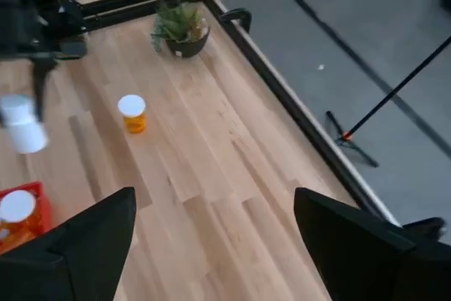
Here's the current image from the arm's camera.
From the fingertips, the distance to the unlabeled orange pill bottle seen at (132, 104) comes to 388 mm.
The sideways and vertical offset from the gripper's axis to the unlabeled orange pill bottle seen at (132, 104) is 116 mm to the left and 34 mm down.
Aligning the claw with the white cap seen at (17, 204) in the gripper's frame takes 234 mm to the left and 127 mm down.
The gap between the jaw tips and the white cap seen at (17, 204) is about 332 mm.
